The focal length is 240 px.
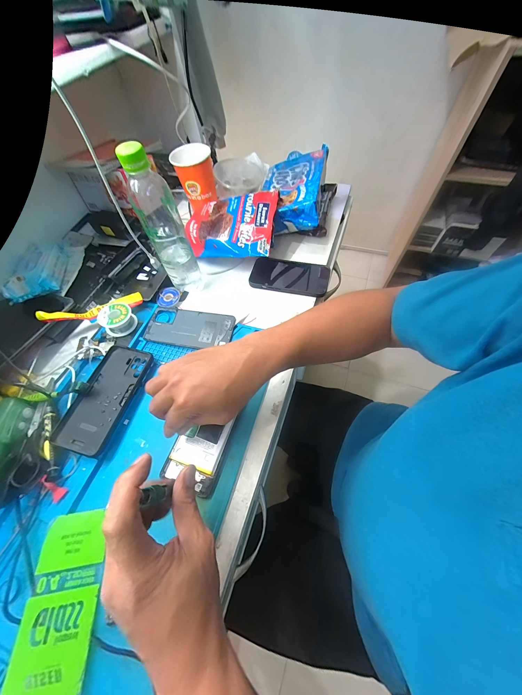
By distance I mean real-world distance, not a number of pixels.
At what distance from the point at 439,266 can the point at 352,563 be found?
1.24 metres

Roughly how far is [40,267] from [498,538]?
2.222ft

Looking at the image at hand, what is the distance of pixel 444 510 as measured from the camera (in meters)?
0.22

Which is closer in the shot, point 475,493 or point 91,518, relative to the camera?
point 475,493

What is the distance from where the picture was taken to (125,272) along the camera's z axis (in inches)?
19.01

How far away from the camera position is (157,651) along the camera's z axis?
0.564ft

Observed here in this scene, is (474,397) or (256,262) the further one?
(256,262)

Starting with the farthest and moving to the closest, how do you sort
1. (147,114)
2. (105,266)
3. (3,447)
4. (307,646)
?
1. (147,114)
2. (105,266)
3. (307,646)
4. (3,447)

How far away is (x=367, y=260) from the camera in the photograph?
1491 millimetres

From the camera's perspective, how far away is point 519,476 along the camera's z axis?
17.1cm

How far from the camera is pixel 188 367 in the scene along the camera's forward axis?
26.4 cm

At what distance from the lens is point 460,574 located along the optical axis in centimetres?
18.8

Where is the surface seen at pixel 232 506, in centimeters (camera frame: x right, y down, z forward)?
(-3.5, 19.7, 29.8)

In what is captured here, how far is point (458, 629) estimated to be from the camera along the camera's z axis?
0.18 metres

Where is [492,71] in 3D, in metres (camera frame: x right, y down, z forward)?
(0.534, -0.638, 0.554)

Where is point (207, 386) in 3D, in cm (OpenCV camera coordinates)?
(-5.5, 4.0, 24.9)

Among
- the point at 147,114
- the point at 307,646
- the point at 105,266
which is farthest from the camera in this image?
the point at 147,114

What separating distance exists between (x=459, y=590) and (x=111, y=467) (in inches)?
15.13

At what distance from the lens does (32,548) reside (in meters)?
0.28

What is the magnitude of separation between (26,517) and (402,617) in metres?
0.43

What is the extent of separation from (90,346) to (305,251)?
449 millimetres

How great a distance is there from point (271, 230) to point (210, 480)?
42.9cm

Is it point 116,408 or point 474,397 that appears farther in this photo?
point 116,408
